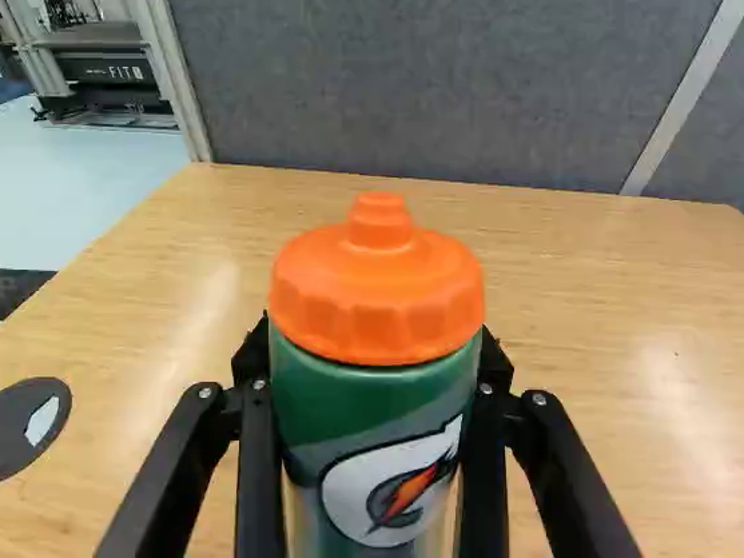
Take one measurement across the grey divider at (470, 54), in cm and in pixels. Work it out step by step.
Actual size ≈ 80.4 cm
Endpoints: (186, 54), (692, 54)
Size in pixels = 692 − 186 = 506 px
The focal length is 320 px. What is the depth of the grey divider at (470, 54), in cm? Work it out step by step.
Distance = focal length × actual size / size in pixels = 320 × 80.4 / 506 = 50.8 cm
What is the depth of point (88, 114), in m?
2.870
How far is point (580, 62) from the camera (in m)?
0.487
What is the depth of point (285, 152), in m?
0.639
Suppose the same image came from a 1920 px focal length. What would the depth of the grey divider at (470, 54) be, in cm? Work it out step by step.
Distance = focal length × actual size / size in pixels = 1920 × 80.4 / 506 = 305.1 cm
